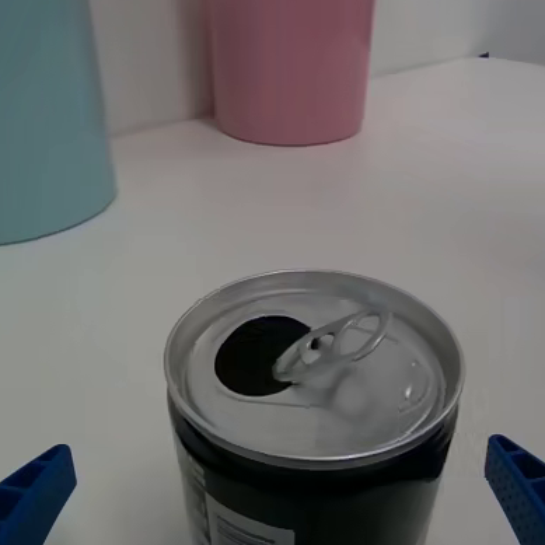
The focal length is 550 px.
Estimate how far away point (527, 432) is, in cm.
21.5
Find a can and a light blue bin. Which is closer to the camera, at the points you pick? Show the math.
Can: at (311, 449), depth ≈ 8.2 cm
Light blue bin: at (27, 104), depth ≈ 31.8 cm
Depths: 8.2 < 31.8
Closer to the camera: can
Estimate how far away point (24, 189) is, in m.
0.339
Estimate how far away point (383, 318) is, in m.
0.107
